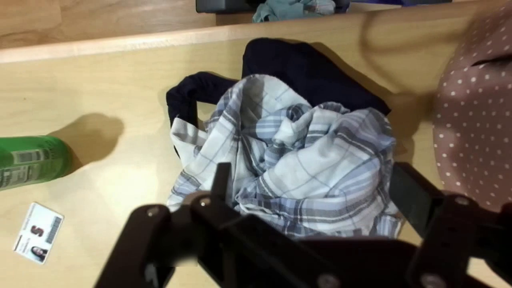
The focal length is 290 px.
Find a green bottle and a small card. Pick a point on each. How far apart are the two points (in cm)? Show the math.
Green bottle: pixel (36, 155), depth ≈ 37.5 cm
Small card: pixel (43, 220), depth ≈ 44.6 cm
Gap in the image plane ≈ 11.1 cm
Depth gap = 44.6 − 37.5 = 7.1 cm
Distance = √(gap in the image plane² + depth gap²) = √(11.1² + 7.1²) = 13.2 cm
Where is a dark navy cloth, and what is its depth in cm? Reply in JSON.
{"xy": [285, 60], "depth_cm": 35.9}
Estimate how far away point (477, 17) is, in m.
0.396
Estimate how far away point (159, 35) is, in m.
0.424
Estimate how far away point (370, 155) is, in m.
0.281
